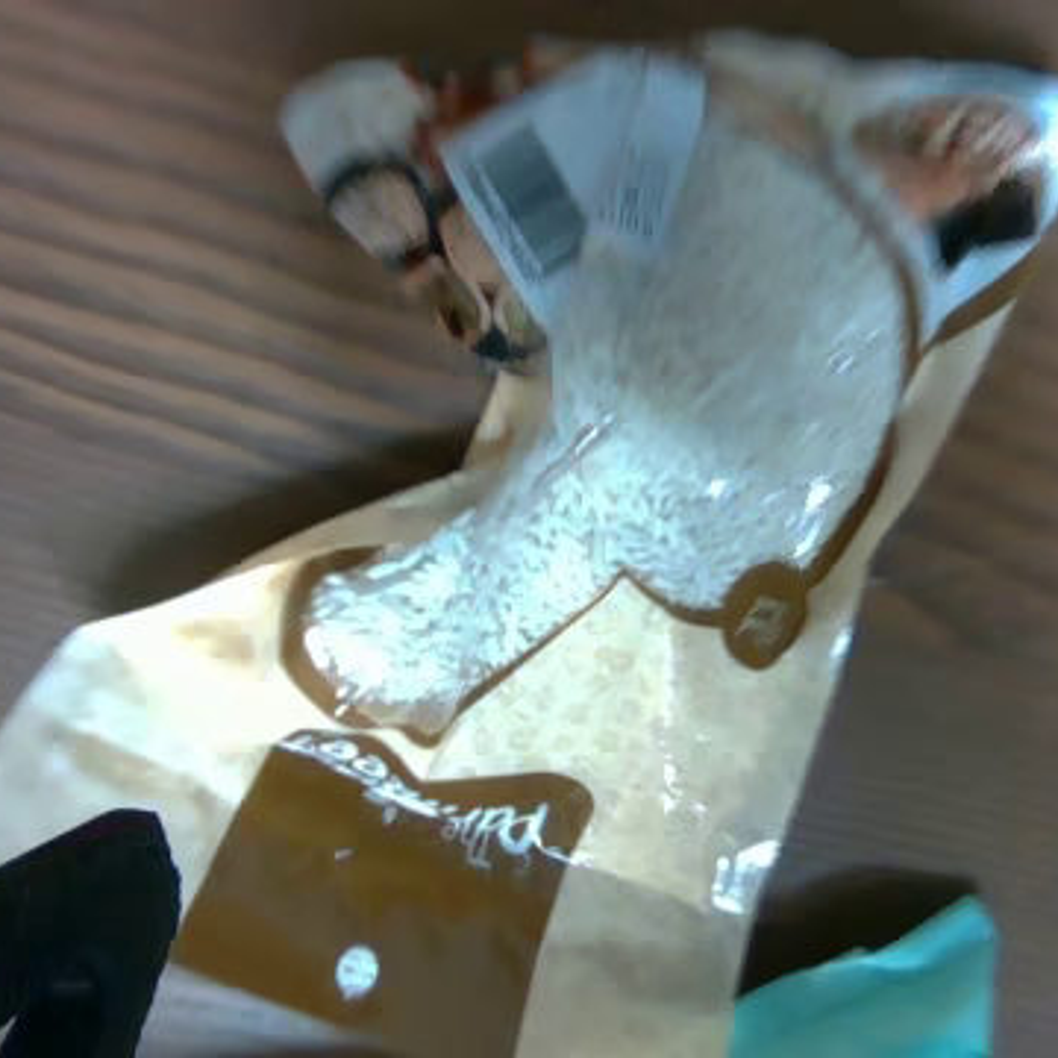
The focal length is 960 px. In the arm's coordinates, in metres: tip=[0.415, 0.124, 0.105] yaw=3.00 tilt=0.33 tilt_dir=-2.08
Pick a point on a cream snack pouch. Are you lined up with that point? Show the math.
Cream snack pouch: at (456, 730)
Spot straight below the gripper: (560, 629)
Error right in the picture: about -0.021 m
Error up in the picture: about -0.019 m
Picture right, in the arm's axes = (cos(yaw), sin(yaw)) = (cos(3.00), sin(3.00)) = (-0.990, 0.141)
Picture up, in the arm's axes = (-sin(yaw), cos(yaw)) = (-0.141, -0.990)
Move = error right * picture right + error up * picture up = -0.021 * (-0.990, 0.141) + (-0.019) * (-0.141, -0.990) = (0.023, 0.016) m
New position = tip + move = (0.415, 0.124) + (0.023, 0.016) = (0.438, 0.140) m
Distance to move = sqrt(0.023^2 + 0.016^2) = 0.028 m
Lined up (within 0.02 m)? 0.028 >= 0.02, so no
